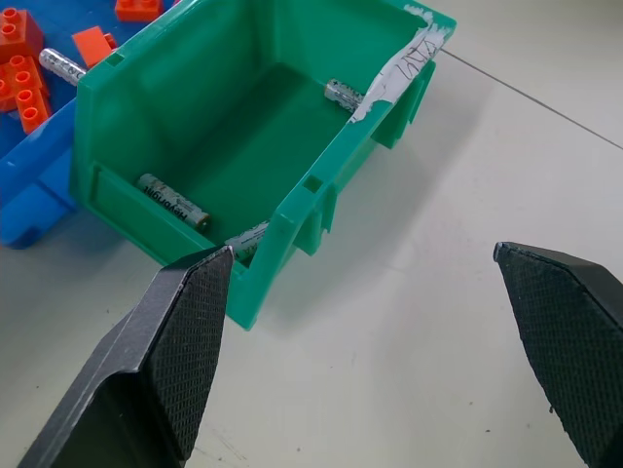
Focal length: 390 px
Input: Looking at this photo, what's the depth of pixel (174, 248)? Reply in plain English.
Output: The picture puts pixel (174, 248) at a depth of 0.197 metres.
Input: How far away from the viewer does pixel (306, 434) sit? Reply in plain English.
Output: The z-distance from the camera to pixel (306, 434) is 0.195 metres.
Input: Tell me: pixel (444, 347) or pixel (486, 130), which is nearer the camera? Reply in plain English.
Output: Between pixel (486, 130) and pixel (444, 347), the nearer to the camera turns out to be pixel (444, 347).
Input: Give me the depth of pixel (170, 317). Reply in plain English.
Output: Relative to the camera, pixel (170, 317) sits at a depth of 0.064 metres.
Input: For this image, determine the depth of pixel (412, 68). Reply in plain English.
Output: The camera is separated from pixel (412, 68) by 0.208 metres.
